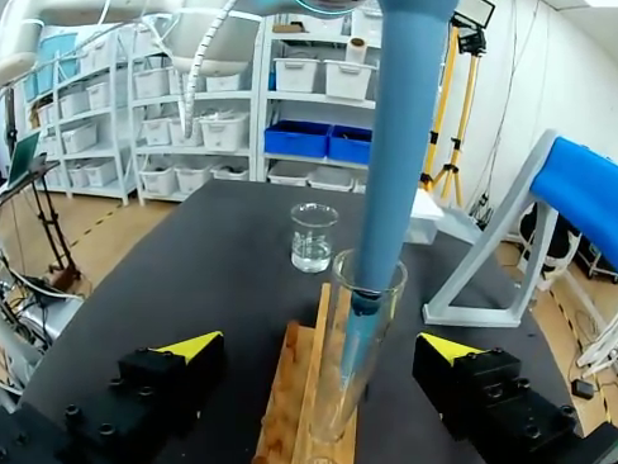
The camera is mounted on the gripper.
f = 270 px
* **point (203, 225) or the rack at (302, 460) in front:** the rack at (302, 460)
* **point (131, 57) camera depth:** 1466 millimetres
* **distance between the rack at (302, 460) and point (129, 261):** 397 millimetres
